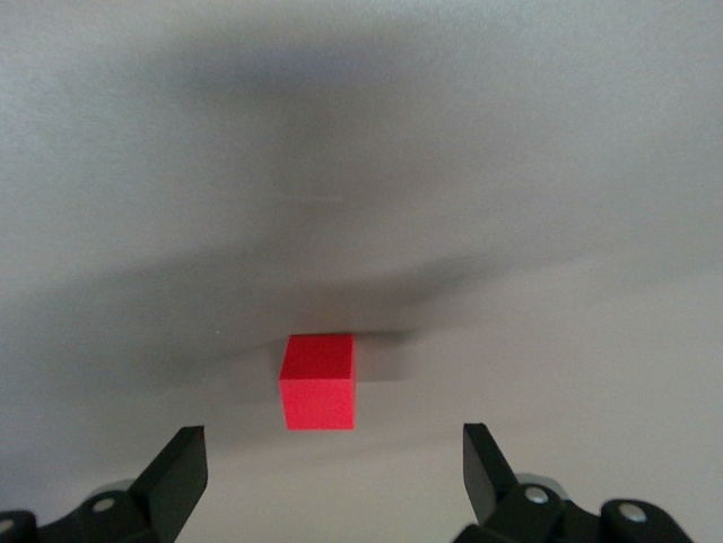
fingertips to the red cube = 4.7 cm
